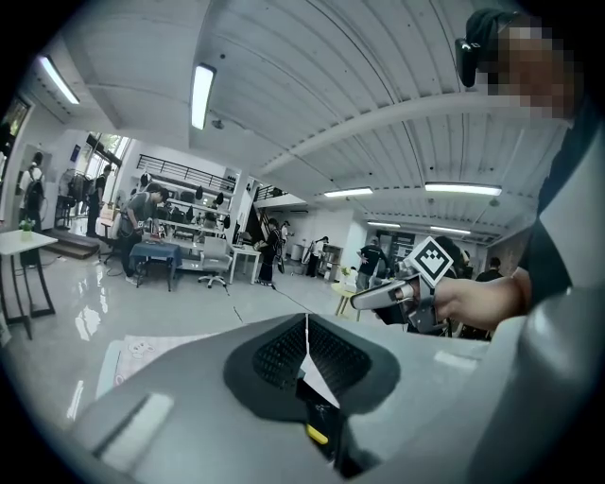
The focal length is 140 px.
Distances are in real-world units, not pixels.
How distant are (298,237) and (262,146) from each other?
3621mm

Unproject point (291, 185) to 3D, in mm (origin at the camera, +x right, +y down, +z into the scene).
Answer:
(-383, -1784, 4164)

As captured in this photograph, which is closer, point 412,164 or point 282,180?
point 412,164

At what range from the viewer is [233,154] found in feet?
9.398

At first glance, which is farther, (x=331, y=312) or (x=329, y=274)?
(x=329, y=274)

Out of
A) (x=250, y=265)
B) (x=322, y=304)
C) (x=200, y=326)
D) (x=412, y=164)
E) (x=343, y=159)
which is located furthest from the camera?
(x=250, y=265)

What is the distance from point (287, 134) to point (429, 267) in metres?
2.634

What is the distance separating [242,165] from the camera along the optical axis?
3.141 meters

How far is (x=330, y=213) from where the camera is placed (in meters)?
4.950

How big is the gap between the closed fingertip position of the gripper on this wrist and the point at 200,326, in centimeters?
190.7

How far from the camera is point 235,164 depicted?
304.8cm

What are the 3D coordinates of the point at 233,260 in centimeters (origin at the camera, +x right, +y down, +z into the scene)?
(-140.4, 32.5, 268.7)

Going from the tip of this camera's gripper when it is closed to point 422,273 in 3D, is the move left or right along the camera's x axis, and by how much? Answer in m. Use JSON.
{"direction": "right", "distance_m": 0.191}

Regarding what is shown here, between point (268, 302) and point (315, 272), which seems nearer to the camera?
point (268, 302)

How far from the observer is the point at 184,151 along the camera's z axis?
7.752ft

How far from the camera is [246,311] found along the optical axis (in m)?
1.938

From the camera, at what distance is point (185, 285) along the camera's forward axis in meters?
2.018

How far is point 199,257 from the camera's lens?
3018mm

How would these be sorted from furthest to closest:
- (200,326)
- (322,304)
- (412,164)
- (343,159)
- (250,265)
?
(250,265)
(322,304)
(343,159)
(412,164)
(200,326)

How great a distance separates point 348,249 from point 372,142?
3.439 metres

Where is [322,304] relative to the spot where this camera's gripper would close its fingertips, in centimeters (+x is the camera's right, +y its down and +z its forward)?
(38.0, 121.3, 272.9)

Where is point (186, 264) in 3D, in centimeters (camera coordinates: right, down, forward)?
(-236.6, 40.3, 240.1)

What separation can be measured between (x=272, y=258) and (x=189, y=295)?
1731 millimetres

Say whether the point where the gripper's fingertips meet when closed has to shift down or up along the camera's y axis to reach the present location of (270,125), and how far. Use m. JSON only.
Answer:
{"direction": "up", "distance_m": 1.906}

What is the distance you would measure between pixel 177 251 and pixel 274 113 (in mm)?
2529

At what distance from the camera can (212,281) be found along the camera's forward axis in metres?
2.349

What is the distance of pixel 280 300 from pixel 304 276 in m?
2.289
